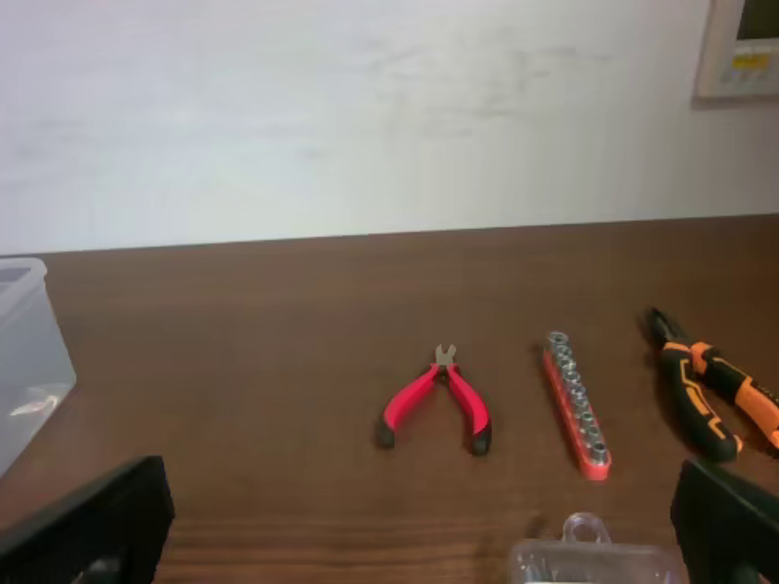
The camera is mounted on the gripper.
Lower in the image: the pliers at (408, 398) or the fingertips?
In the image, the fingertips appear lower than the pliers at (408, 398).
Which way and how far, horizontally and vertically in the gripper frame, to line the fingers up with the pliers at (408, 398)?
Move the gripper 0.007 m left and 0.140 m down.
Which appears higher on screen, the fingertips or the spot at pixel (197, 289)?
The spot at pixel (197, 289) is higher in the picture.
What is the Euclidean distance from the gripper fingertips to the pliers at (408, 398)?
I estimate 0.260 m.
